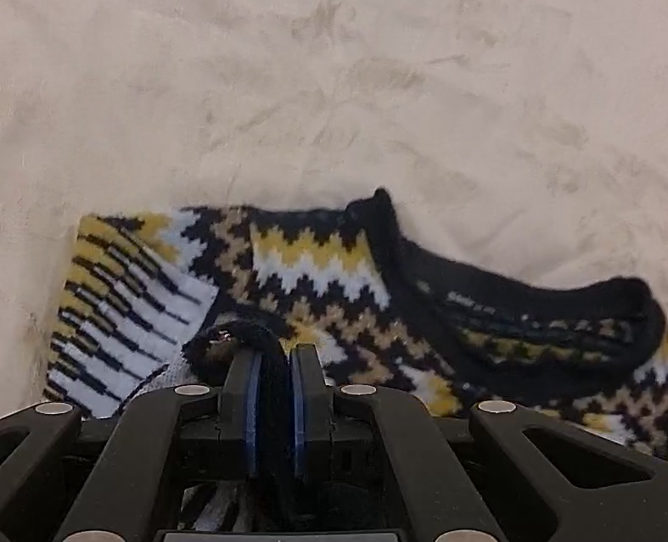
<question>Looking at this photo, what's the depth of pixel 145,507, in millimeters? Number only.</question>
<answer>69</answer>
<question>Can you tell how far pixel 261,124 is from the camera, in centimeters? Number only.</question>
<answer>36.2</answer>
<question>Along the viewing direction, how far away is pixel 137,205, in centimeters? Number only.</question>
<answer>30.5</answer>
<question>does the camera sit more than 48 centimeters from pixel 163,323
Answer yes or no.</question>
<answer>no</answer>
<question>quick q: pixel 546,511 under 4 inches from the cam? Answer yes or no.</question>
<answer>yes</answer>
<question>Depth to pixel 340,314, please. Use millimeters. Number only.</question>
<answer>311</answer>
